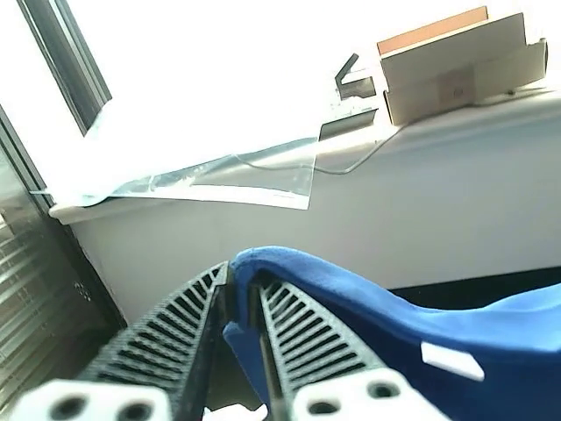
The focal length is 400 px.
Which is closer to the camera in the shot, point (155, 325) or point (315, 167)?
point (155, 325)

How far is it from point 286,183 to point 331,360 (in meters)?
0.424

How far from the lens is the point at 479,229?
0.520 metres

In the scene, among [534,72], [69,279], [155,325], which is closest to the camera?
[155,325]

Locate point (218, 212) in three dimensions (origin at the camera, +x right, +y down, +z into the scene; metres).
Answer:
(-0.077, 0.013, 0.588)

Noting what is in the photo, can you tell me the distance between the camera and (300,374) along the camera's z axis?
0.081 meters

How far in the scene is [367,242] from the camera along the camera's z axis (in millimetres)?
555

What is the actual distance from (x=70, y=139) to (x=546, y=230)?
78.2 centimetres

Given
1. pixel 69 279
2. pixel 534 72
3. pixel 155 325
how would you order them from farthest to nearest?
1. pixel 69 279
2. pixel 534 72
3. pixel 155 325

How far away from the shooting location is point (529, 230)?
0.511m

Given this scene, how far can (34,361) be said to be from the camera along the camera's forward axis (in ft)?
1.934

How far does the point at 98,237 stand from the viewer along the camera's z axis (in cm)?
65.3

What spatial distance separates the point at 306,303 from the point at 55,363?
2.172 ft

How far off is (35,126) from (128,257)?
276 mm

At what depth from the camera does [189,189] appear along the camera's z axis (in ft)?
1.759

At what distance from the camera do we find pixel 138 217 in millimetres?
622

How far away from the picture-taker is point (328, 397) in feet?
0.237

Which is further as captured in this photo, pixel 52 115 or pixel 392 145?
pixel 52 115

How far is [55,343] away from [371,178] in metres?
0.547

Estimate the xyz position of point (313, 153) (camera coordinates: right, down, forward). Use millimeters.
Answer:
(53, -63, 497)

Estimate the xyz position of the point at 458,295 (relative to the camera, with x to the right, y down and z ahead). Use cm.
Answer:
(26.7, 12.9, 56.9)

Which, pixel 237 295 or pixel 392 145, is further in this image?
pixel 392 145

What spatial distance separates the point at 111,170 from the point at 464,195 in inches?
19.90
